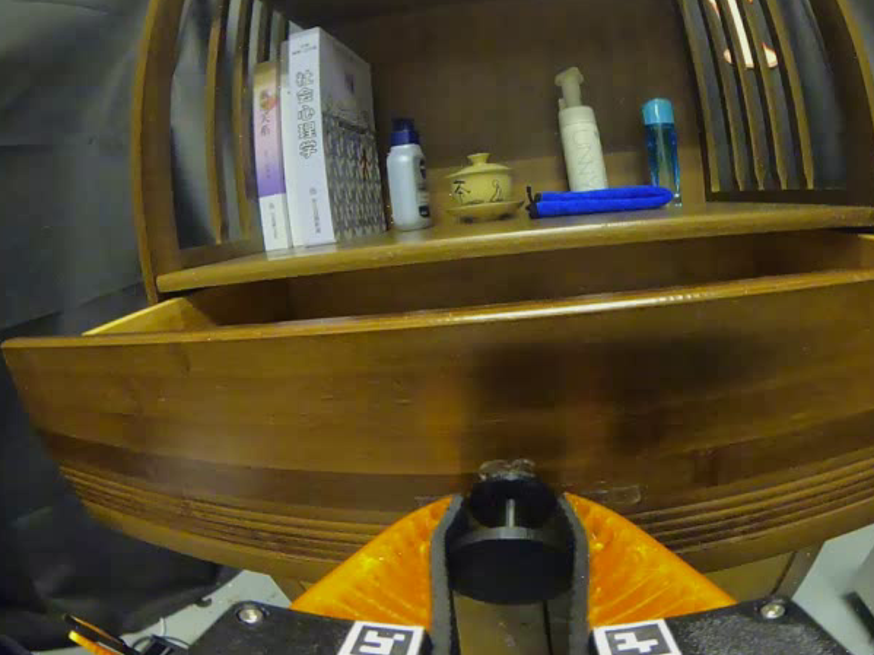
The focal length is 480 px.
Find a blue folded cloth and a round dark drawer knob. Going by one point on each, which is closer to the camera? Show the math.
Blue folded cloth: pixel (601, 200), depth: about 44.5 cm
Round dark drawer knob: pixel (508, 547), depth: about 10.8 cm
Comparison: 10.8 < 44.5
Answer: round dark drawer knob
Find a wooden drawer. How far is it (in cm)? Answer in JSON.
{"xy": [526, 400], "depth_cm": 14.3}
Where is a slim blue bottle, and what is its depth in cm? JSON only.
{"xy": [660, 148], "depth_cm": 49.3}
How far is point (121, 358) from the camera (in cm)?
14.5
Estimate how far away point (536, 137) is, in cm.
58.6
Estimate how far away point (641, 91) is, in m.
0.56
